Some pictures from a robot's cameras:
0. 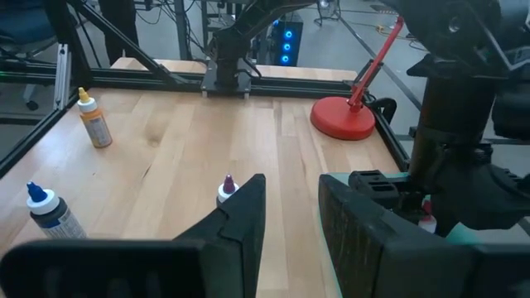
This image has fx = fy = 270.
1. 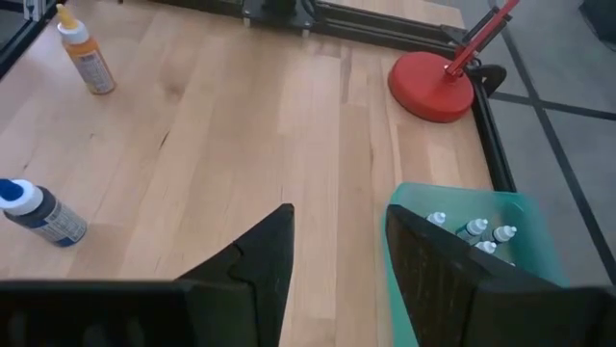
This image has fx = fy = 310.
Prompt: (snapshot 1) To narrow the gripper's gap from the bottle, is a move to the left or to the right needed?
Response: Left

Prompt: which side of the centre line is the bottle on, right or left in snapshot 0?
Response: Left

